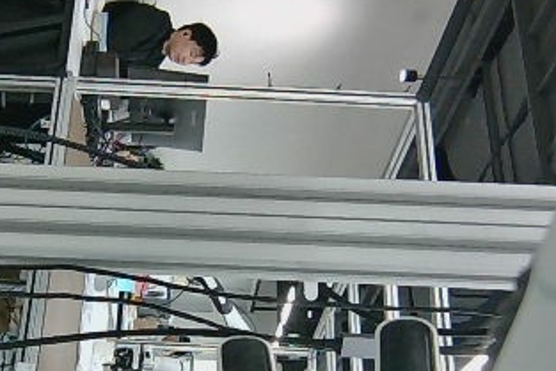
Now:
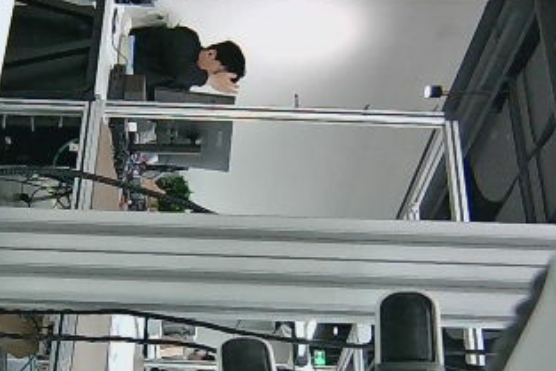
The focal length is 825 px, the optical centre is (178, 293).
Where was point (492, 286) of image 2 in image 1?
[443, 248]
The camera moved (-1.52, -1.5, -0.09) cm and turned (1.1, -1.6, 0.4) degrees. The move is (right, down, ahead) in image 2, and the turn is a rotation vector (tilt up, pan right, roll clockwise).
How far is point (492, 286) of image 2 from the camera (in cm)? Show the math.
Same point in image 1: (443, 248)
Lens distortion: small
With the camera's turn undone = (443, 248) rotated by (-1.1, 1.6, -0.4) degrees = (468, 262)
Disparity in x = 468 - 492 = -24 px
Pixels from centre = 468 - 178 = 290 px
Depth = (focal length * move right - pixels from centre * move ahead) / disparity = (825 * (-1.52) - 290 * (-0.09)) / (-24) = (-1254 - (-26.1)) / (-24) = -1227.9 / (-24) = 51.2 cm
